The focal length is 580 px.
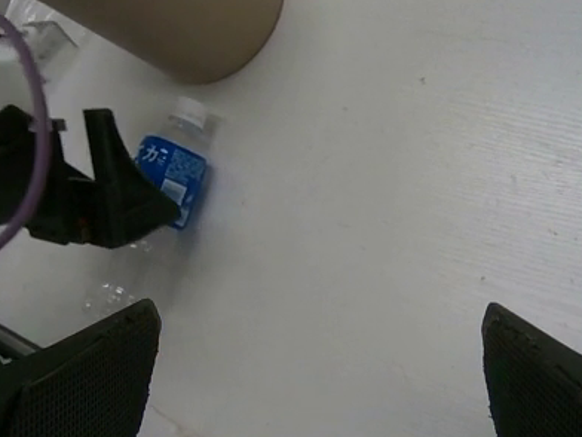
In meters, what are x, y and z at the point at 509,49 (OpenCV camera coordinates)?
(0.168, -0.129, 0.439)

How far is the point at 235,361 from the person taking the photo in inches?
19.44

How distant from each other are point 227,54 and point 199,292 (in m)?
0.22

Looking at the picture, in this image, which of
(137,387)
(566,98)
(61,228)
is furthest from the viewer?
(61,228)

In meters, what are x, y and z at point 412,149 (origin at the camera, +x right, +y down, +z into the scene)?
(0.097, -0.055, 0.460)

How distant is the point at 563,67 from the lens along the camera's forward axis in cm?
41.6

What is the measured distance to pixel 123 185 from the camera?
450mm

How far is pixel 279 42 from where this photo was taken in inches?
21.71

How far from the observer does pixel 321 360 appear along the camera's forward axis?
0.46 meters

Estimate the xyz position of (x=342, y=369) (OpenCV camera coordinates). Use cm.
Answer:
(4.0, 11.7, 44.5)

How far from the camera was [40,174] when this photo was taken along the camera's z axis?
40.1cm

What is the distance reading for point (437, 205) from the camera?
0.44 m

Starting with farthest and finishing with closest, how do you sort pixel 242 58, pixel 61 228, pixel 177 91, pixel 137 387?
pixel 177 91, pixel 242 58, pixel 61 228, pixel 137 387

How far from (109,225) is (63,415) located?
1.141 feet

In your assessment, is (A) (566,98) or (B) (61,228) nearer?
(A) (566,98)

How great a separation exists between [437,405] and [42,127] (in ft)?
1.08

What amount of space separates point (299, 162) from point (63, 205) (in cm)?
19.1

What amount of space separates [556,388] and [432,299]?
0.34 metres

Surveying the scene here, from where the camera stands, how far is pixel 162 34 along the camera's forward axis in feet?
1.64

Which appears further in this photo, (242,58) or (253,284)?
(242,58)

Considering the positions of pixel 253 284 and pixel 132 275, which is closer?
pixel 253 284

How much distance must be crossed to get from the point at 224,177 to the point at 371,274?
0.573 ft

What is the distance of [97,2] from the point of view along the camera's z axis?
452mm
